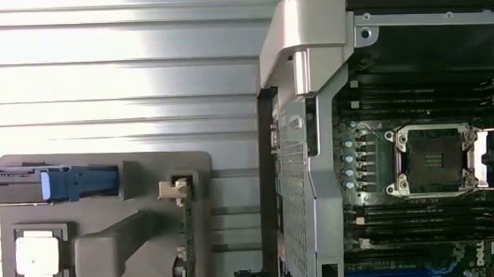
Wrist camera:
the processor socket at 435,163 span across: 82 millimeters
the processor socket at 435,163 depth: 356 millimeters
